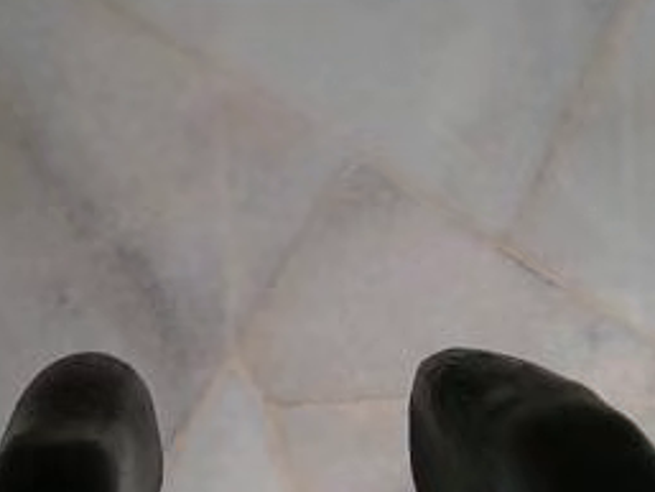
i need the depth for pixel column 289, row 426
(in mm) 637 mm or so.
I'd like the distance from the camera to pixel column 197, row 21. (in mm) Maybe 667 mm.
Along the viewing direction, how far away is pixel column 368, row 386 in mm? That's 650 mm.
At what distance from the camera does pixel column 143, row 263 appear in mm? 638 mm.
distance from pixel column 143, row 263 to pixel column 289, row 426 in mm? Roughly 137 mm in a straight line.
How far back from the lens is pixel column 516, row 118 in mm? About 692 mm from the camera.
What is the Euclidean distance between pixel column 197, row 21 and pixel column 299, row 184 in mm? 125 mm or so.
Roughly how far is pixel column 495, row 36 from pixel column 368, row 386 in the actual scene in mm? ~242 mm
